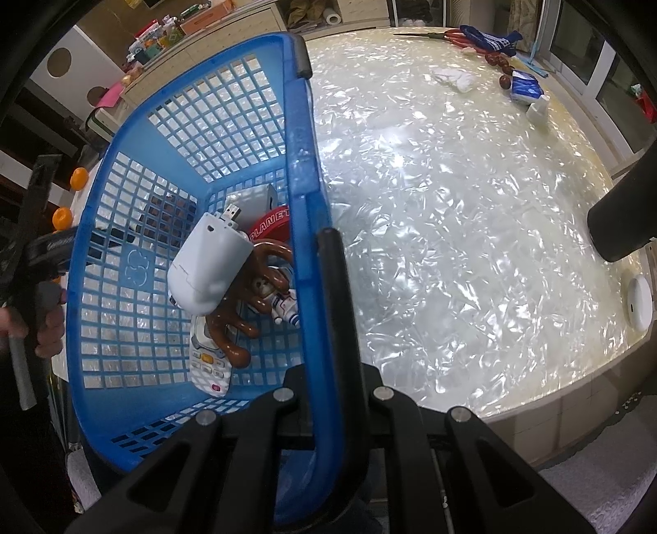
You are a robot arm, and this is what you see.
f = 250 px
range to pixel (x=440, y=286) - 188 millimeters
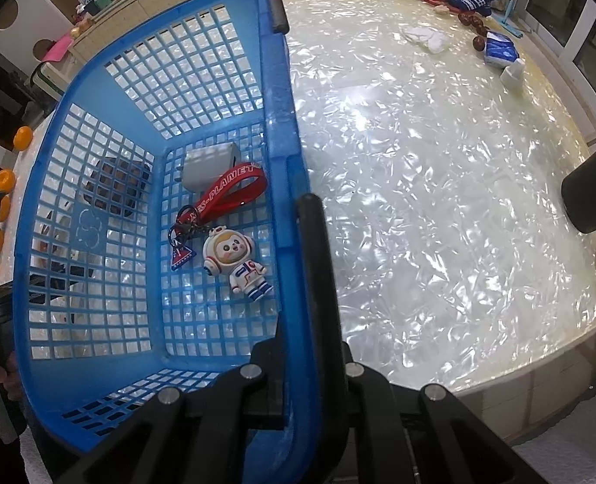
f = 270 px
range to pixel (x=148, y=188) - 239 millimeters
